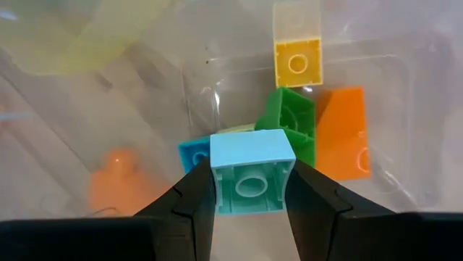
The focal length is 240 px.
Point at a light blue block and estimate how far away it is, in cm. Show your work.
Location: (252, 172)
Edges: (250, 131), (256, 213)
Apparent size = √((256 − 250)² + (213 − 131)²) = 82 px
Actual size ≈ 3.4 cm
Distance from the camera = focal length × actual size ÷ apparent size = 240 × 3.4 ÷ 82 = 10.0 cm
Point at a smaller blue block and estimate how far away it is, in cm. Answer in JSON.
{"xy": [192, 154], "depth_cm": 19.2}
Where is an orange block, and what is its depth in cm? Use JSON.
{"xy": [341, 134], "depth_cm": 15.9}
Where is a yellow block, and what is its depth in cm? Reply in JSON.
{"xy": [298, 64], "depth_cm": 16.3}
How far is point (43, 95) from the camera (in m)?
0.235
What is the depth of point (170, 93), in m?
0.211
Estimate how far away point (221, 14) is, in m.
0.190
